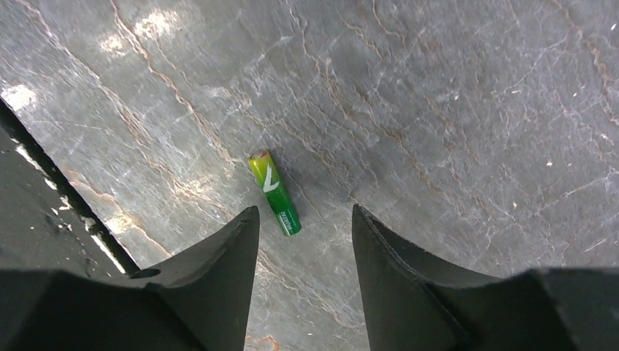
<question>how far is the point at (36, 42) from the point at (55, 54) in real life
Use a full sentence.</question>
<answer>The Euclidean distance from the point at (55, 54) to the point at (36, 42) measures 7 mm.</answer>
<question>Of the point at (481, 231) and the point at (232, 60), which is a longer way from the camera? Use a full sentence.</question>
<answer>Of the point at (481, 231) and the point at (232, 60), the more remote from the camera is the point at (481, 231).</answer>
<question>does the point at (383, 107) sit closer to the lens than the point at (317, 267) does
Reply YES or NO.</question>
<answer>YES</answer>
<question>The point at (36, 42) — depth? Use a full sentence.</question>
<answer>Measured from the camera, the point at (36, 42) is 126 mm away.</answer>
